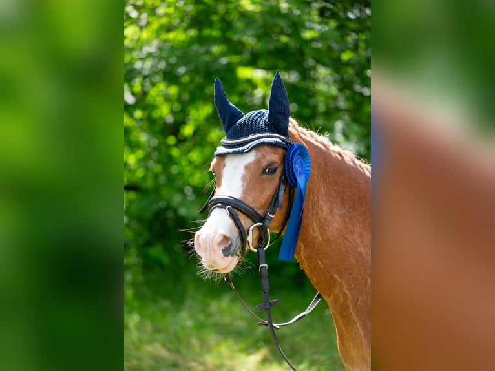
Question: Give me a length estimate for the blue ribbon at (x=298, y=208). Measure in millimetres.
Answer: 316 mm

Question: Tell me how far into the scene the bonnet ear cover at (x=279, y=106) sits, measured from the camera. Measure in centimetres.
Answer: 203.4 cm

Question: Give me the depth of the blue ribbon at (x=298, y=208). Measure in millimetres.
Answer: 2026 mm

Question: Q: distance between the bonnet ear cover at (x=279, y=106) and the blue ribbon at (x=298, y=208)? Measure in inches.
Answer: 11.3 in

